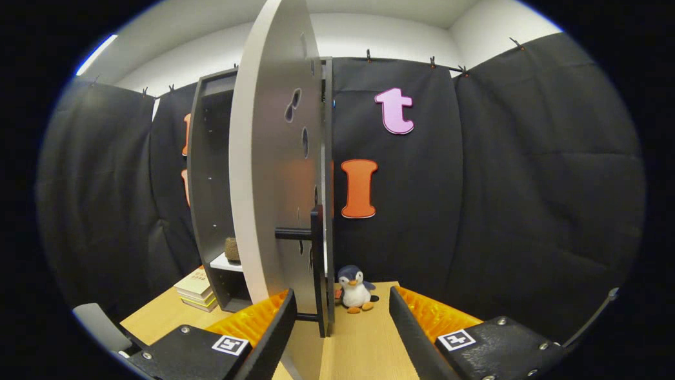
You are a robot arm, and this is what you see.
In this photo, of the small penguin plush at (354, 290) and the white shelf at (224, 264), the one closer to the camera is the white shelf.
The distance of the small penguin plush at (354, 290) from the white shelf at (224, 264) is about 17.9 in.
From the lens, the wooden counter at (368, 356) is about 16.6 in away.
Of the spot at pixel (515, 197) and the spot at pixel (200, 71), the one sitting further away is the spot at pixel (200, 71).
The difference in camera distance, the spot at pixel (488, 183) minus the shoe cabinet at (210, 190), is 8.6 in.
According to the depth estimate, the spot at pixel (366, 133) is 34.3 in from the camera.
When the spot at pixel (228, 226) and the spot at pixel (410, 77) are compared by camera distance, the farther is the spot at pixel (410, 77).
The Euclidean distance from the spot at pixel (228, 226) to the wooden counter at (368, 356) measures 25.9 in.
